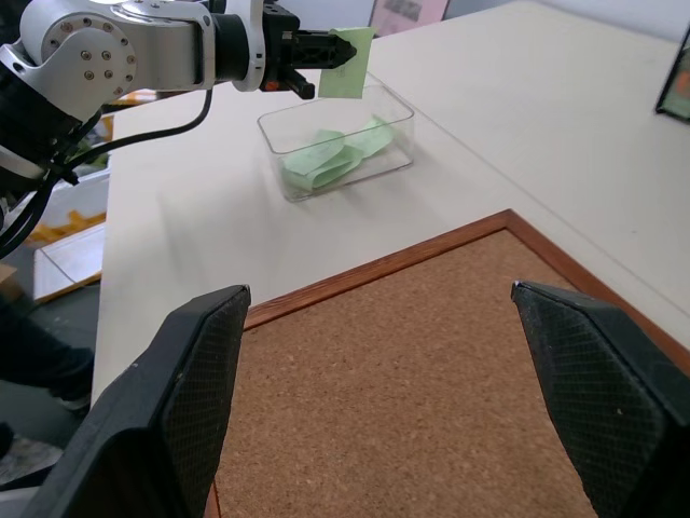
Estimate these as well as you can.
What distance separates point 441,418 from the camera?
Point 441,418 sits about 9.2 inches away.
Give me the range from the camera to point 589,250.
It's roughly 12.4 inches from the lens.
Distance from camera: which is greater, point 408,186 or point 577,349?
Point 408,186 is the farther one.
Estimate the camera's range to point 629,304.
The depth is 10.6 inches.
Could you estimate how far point 218,329 is from the camera?
Estimated at 3.1 inches.
